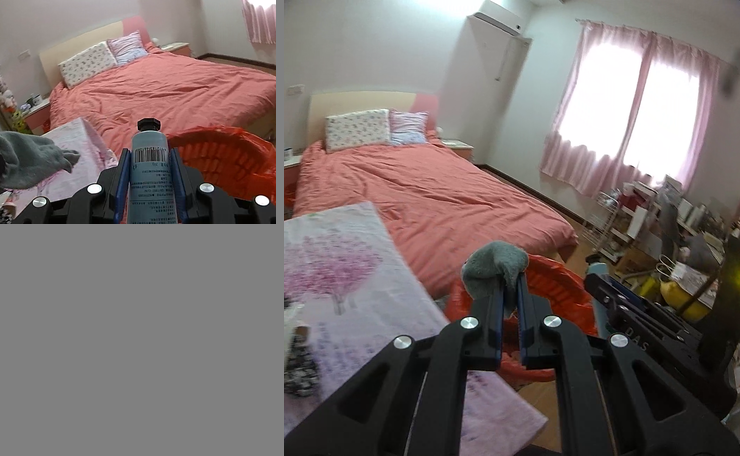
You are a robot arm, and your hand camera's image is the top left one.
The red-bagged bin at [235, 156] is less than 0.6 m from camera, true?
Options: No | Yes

Yes

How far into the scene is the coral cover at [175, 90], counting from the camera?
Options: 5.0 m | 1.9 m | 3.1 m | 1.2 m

1.2 m

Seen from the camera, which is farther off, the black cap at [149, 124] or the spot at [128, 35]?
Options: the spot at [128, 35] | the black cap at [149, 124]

the spot at [128, 35]

